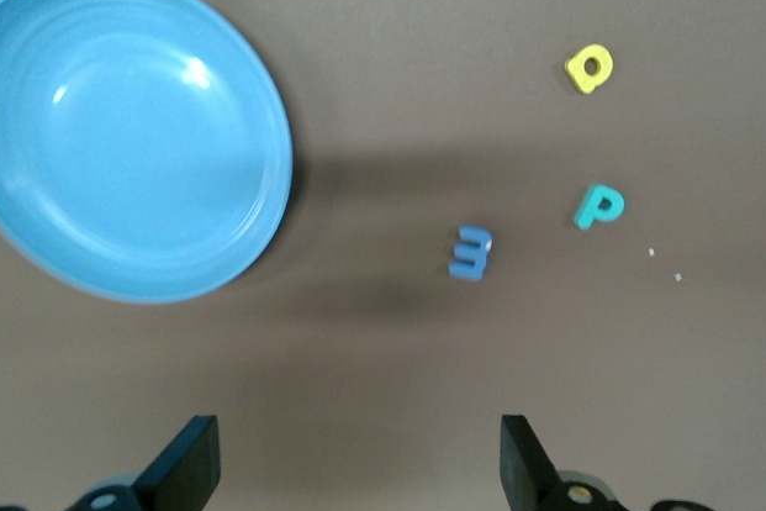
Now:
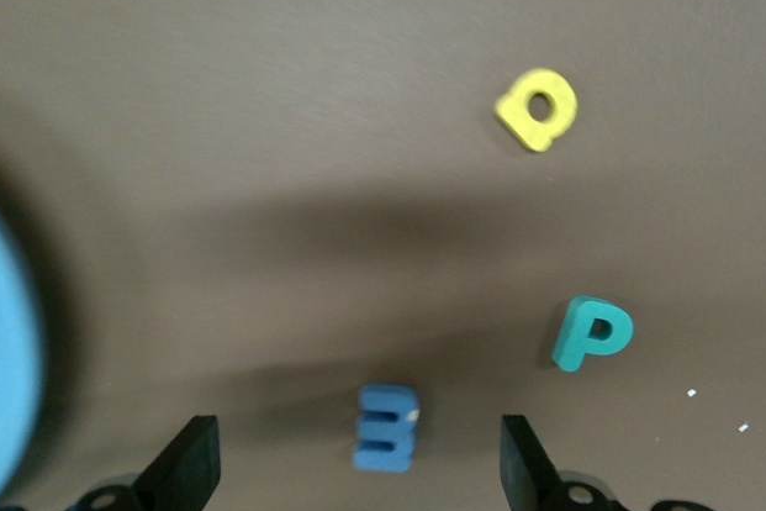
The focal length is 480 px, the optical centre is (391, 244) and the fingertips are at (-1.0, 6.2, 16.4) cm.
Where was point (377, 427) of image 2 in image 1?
[466, 251]
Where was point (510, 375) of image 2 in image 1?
[547, 228]
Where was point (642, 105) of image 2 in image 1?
[650, 70]
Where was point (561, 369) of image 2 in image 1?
[579, 227]
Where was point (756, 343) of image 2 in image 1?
[694, 224]
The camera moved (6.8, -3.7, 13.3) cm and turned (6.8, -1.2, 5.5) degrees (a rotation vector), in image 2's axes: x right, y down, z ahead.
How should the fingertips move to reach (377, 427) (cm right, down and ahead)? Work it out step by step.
In image 1: (466, 251)
Lens distortion: small
With the camera's turn undone = (466, 251) rotated by (-6.8, 1.2, -5.5) degrees = (480, 301)
Parallax in y = 301 − 427 = -126 px
Pixels from centre = 301 − 244 = 57 px
Depth = (focal length × move down − pixels from centre × move ahead) ÷ parallax = (480 × (-3.7) − 57 × 13.3) ÷ (-126) = (-1776 − 758.1) ÷ (-126) = -2534.1 ÷ (-126) = 20.1 cm
Right of the camera = (x − centre x) × depth ÷ focal length = (377 − 391) × 20.1 ÷ 480 = -0.6 cm
Down from the camera = (y − centre y) × depth ÷ focal length = (427 − 244) × 20.1 ÷ 480 = 7.7 cm
Offset = (right, down, depth) − fingertips = (-0.6, 7.7, 20.1) − (-1.0, 6.2, 16.4) = (0.4, 1.5, 3.7) cm
Would closing now pinch that exact spot? no
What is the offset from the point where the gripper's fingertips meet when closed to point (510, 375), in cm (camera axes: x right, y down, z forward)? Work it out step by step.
In image 1: (547, 228)
Lens distortion: small
With the camera's turn undone = (547, 228) rotated by (-6.8, 1.2, -5.5) degrees = (559, 270)
Parallax in y = 270 − 375 = -105 px
Pixels from centre = 270 − 244 = 26 px
Depth = (focal length × move down − pixels from centre × move ahead) ÷ parallax = (480 × (-3.7) − 26 × 13.3) ÷ (-105) = (-1776 − 345.8) ÷ (-105) = -2121.8 ÷ (-105) = 20.2 cm
Right of the camera = (x − centre x) × depth ÷ focal length = (510 − 391) × 20.2 ÷ 480 = 5.0 cm
Down from the camera = (y − centre y) × depth ÷ focal length = (375 − 244) × 20.2 ÷ 480 = 5.5 cm
Offset = (right, down, depth) − fingertips = (5.0, 5.5, 20.2) − (-1.0, 6.2, 16.4) = (6.0, -0.7, 3.8) cm
Would closing now pinch that exact spot? no
